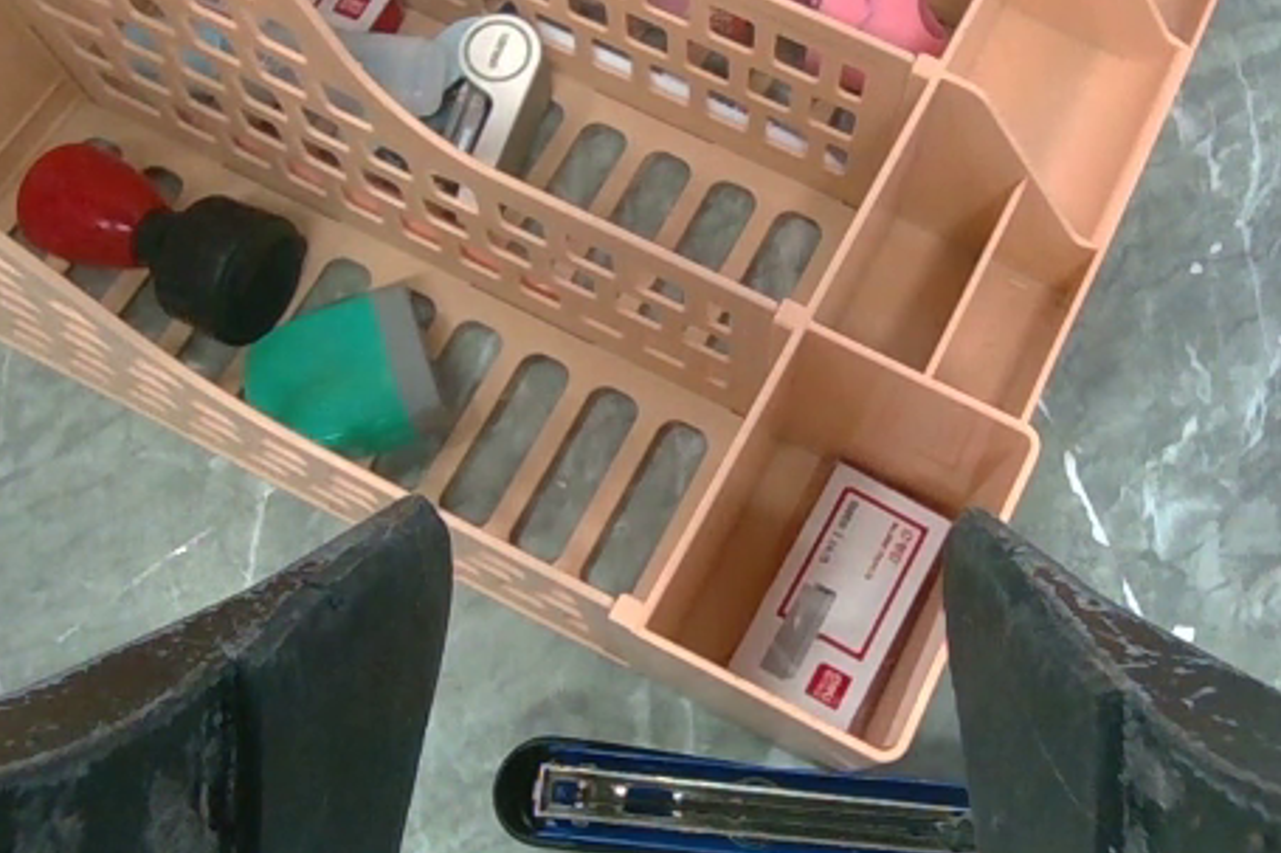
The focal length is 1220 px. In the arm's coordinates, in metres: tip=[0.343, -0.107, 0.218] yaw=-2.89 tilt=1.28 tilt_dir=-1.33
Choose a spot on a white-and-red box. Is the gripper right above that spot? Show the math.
White-and-red box: at (817, 651)
Where the gripper would land: (694, 689)
Gap right in the picture ≈ 0.033 m
Gap up in the picture ≈ 0.019 m
Picture right, in the arm's axes = (cos(yaw), sin(yaw)) = (cos(-2.89), sin(-2.89)) = (-0.969, -0.249)
Picture up, in the arm's axes = (-sin(yaw), cos(yaw)) = (0.249, -0.969)
Move = gap right · picture right + gap up · picture up = 0.033 · (-0.969, -0.249) + 0.019 · (0.249, -0.969) = (-0.027, -0.027) m
Target = tip + move = (0.343, -0.107) + (-0.027, -0.027) = (0.316, -0.134) m
Distance to move = √((-0.027)² + (-0.027)²) = 0.038 m
Lined up (within 0.02 m)? 0.038 ≥ 0.02, so no
